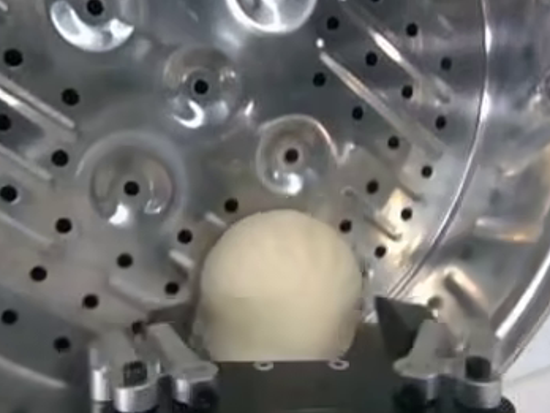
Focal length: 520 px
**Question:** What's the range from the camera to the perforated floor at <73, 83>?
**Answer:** Estimated at 0.204 m.

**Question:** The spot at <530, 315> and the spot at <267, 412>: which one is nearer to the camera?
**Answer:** The closer one is the spot at <267, 412>.

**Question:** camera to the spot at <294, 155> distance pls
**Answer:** The camera is 0.238 m from the spot at <294, 155>.

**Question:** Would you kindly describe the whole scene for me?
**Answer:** A smooth, rounded, cream-coloured item that looks like a bun or piece of dough sits at the lower middle, by the gripper. Behind it is a shiny metal surface with many small holes, round dimples and raised ridges. A curved metal rim runs along the right side.

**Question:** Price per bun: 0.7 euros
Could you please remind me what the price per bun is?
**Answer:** 0.7 euros

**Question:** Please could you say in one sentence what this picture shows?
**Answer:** It shows a close view of a pale, rounded, bun-like item by a gripper, in front of a shiny metal surface full of holes.

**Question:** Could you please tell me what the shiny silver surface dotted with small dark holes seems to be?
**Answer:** It looks like a perforated metal tray, much like the one in a steamer.

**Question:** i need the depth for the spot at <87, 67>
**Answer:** The depth is 0.204 m.

